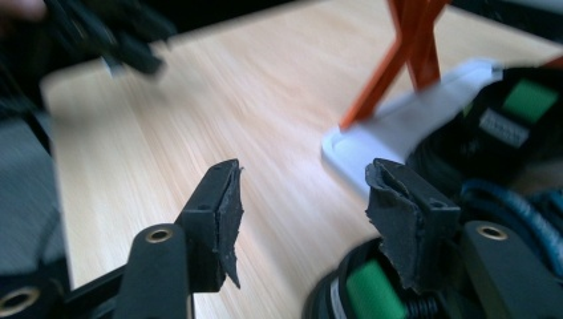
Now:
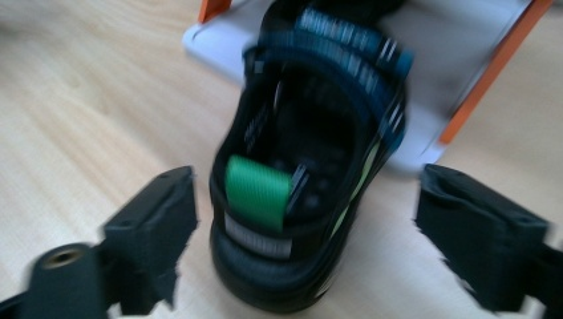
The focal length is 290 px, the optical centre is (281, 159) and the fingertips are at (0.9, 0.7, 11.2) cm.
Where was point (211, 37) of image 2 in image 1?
[351, 148]
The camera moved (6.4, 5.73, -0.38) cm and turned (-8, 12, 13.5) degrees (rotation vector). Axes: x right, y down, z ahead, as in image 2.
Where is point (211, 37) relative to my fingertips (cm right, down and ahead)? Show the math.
Match in image 1: (351, 148)
Lens distortion: small
Without the rotation = (351, 148) rotated by (8, -12, -13.5) degrees = (281, 99)
Parallax in x = 281 - 211 = 70 px
Pixels from centre = 281 - 281 = 0 px
Depth = (focal length * move right - pixels from centre * move ahead) / parallax = (290 * 6.4 - 0 * (-0.38)) / 70 = (1856 - 0) / 70 = 1856 / 70 = 26.5 cm
Right of the camera = (x - centre x) * depth / focal length = (211 - 281) * 26.5 / 290 = -6.4 cm
Down from the camera = (y - centre y) * depth / focal length = (37 - 159) * 26.5 / 290 = -11.1 cm
Offset = (right, down, depth) - fingertips = (-6.4, -11.1, 26.5) - (0.9, 0.7, 11.2) = (-7.3, -11.8, 15.3) cm
Would closing now pinch that exact spot? no
